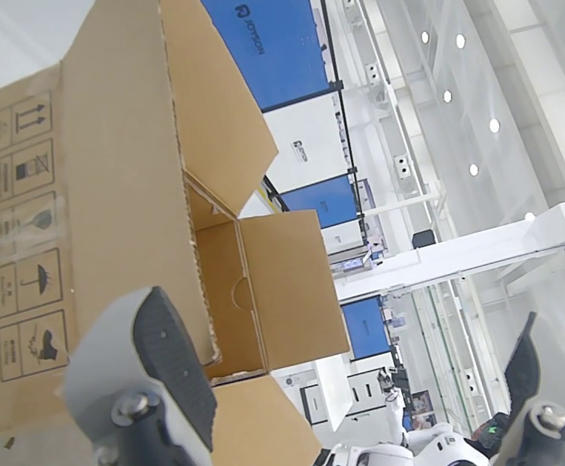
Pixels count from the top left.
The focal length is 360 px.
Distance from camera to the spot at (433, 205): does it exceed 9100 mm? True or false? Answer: False.
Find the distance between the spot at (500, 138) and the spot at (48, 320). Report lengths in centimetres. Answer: About 648.1 cm apart.
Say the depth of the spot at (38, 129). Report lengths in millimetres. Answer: I'd estimate 241 mm.
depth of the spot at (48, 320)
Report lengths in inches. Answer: Looks like 8.4 in.
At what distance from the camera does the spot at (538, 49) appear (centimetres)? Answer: 465.6 cm or so.
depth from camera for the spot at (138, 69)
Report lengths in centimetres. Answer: That's 19.0 cm.
